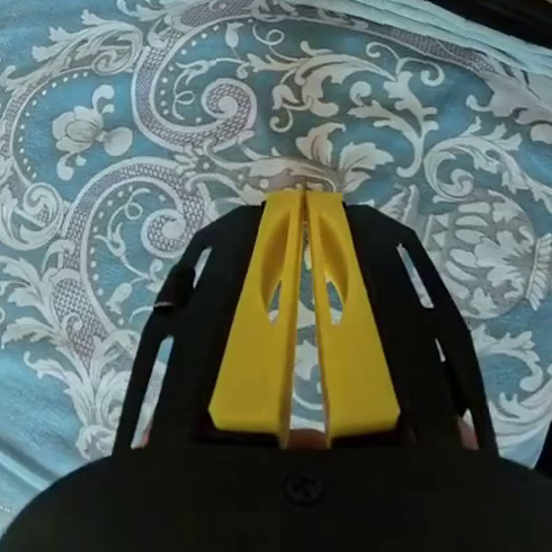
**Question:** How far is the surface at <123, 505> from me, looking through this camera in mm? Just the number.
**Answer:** 51

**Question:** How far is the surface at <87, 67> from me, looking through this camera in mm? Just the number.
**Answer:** 215

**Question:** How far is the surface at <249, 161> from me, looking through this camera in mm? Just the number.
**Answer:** 208

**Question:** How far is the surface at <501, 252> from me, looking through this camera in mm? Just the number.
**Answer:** 193

